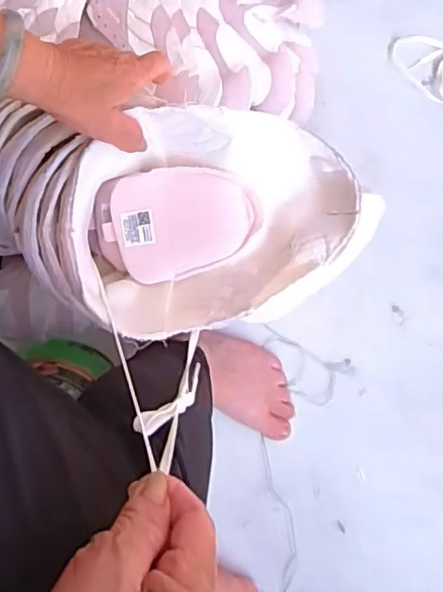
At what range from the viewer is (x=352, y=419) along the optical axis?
775 millimetres

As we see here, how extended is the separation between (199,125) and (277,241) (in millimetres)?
96

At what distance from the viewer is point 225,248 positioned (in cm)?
40.9

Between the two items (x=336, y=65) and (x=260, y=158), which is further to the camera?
(x=336, y=65)

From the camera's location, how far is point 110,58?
359 mm

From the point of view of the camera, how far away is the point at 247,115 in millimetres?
370

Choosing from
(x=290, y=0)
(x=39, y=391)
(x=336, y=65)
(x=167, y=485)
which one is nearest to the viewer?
(x=167, y=485)

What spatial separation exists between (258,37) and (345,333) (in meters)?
0.382

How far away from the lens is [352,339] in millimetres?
770

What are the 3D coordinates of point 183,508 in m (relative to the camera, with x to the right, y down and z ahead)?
(-0.022, 0.092, 0.301)

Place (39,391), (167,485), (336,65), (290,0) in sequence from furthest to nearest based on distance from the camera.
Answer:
(336,65)
(290,0)
(39,391)
(167,485)

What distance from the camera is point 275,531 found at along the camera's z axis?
770 mm

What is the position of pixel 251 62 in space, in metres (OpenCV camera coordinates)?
(0.037, -0.260, 0.589)

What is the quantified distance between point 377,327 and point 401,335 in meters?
0.028

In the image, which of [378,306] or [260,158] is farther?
[378,306]

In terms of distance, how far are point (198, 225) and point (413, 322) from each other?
1.453ft

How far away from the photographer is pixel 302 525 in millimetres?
779

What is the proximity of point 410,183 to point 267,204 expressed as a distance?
1.438ft

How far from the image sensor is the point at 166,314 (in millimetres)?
410

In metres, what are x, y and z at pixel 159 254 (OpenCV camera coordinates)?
(-0.047, -0.034, 0.422)

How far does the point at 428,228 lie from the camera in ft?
2.545

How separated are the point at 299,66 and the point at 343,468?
0.482m
